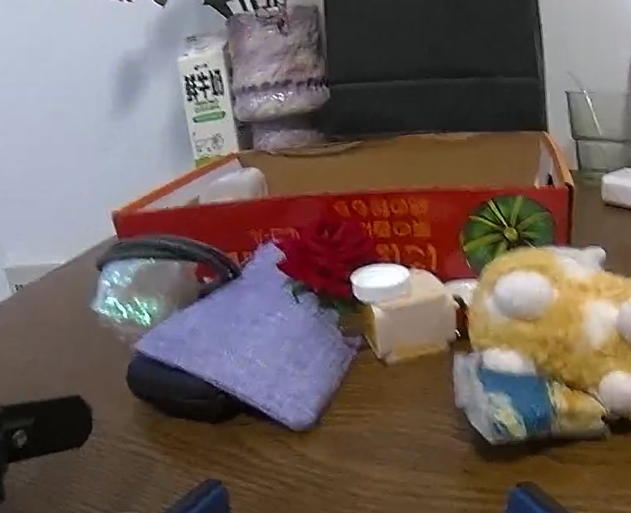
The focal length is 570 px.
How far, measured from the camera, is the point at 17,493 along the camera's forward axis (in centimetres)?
22.9

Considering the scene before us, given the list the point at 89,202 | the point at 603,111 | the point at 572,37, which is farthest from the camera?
the point at 89,202

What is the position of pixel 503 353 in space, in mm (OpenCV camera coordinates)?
(74, 37, 215)

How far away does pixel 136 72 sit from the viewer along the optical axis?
3.069ft

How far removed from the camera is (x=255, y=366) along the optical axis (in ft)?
0.839

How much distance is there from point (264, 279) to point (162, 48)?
0.718m

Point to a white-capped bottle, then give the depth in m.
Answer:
[408, 308], 0.280 m

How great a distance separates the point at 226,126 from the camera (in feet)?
2.554

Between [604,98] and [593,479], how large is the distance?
0.537 m

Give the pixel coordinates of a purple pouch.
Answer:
[254, 340]

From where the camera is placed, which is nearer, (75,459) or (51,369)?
(75,459)

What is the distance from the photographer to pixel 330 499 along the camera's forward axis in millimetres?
201

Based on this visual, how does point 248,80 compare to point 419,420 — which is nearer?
point 419,420

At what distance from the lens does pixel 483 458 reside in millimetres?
208

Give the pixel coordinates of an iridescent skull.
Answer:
(133,301)

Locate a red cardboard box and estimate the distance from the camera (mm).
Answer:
(347, 221), 362 mm

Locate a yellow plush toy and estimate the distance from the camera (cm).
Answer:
[584,333], 20.0 cm

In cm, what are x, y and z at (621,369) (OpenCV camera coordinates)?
(11.6, 4.0, 19.1)

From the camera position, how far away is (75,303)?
46.3cm

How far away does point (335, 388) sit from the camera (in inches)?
10.48

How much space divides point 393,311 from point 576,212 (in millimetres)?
309

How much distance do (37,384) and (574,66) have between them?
0.671 meters
